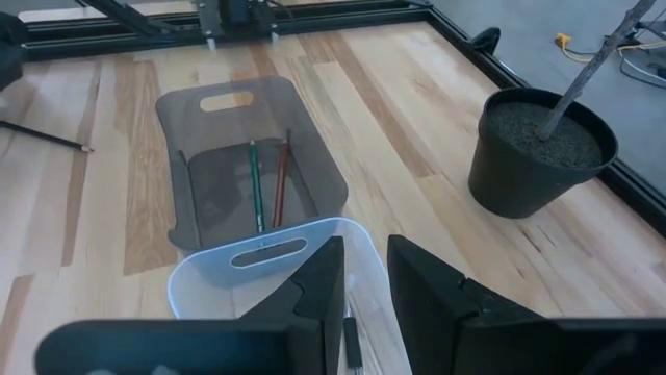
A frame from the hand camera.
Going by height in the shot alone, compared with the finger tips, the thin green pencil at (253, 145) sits higher.
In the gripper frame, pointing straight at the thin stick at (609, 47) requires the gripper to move up.
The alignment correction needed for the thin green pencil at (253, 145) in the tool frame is 108mm to the left and 39mm down.
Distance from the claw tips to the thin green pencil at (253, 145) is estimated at 327mm.
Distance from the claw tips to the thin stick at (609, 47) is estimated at 286mm.
